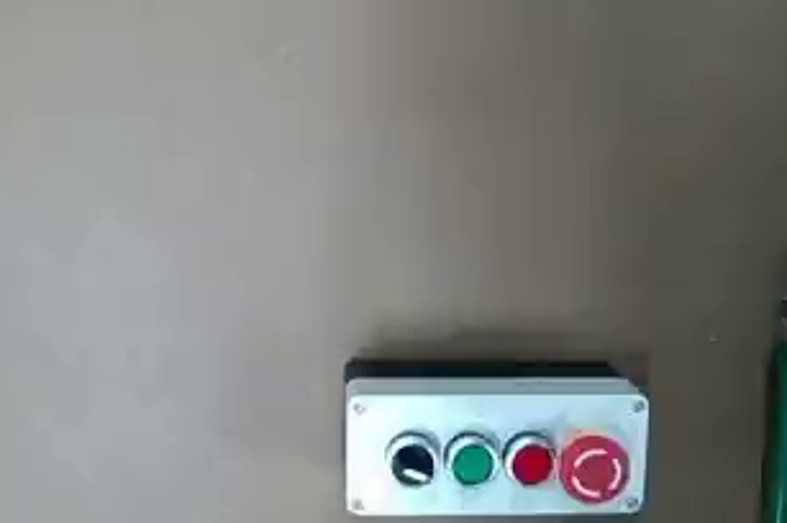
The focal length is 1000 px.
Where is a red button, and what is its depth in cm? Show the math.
Position in the image: (596, 470)
Edges: (596, 434), (596, 503)
Apparent span = 503 − 434 = 69 px
True span ≈ 3.8 cm
Distance = focal length × true span / apparent span = 1000 × 3.8 / 69 = 55.1 cm
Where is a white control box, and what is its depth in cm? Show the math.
Position in the image: (465, 444)
Edges: (347, 440), (647, 440)
Apparent span = 647 − 347 = 300 px
True span ≈ 16.9 cm
Distance = focal length × true span / apparent span = 1000 × 16.9 / 300 = 56.3 cm
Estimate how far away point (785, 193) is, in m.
0.609
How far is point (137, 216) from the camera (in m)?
0.607
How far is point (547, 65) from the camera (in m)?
0.595
